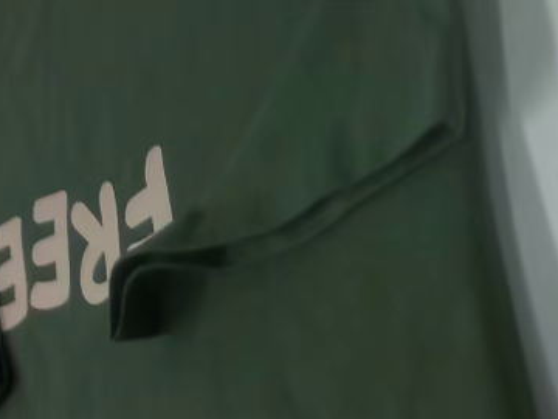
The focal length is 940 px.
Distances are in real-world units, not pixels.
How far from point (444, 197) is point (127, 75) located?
0.19 m

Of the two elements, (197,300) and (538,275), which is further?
(197,300)

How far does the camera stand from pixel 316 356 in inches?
11.50

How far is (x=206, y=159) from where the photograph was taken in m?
0.35

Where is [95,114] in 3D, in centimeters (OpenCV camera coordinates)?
(-8.1, -4.2, 41.8)

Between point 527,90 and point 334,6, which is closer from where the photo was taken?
point 527,90

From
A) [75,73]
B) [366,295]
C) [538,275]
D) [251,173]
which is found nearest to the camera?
[538,275]

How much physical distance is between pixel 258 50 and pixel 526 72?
113 mm

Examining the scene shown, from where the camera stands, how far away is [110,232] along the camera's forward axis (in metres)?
0.40

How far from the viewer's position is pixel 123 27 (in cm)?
40.8

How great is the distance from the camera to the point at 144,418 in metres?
0.36

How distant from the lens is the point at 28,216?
453 mm

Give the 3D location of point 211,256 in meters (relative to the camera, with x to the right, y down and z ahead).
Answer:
(-0.024, 0.017, 0.328)

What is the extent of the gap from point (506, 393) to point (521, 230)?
4.2cm

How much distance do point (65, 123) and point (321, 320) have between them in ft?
0.64

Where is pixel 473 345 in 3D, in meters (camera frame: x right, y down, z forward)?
(0.051, 0.036, 0.246)

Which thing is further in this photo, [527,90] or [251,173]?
[251,173]

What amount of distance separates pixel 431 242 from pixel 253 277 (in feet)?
0.27

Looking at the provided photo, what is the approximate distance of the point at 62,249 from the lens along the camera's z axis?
42.5cm

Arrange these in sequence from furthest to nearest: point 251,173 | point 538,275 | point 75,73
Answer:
point 75,73 → point 251,173 → point 538,275

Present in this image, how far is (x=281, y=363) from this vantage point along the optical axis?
1.001 feet

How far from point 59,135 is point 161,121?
8.4 cm

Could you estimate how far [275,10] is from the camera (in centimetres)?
33.1
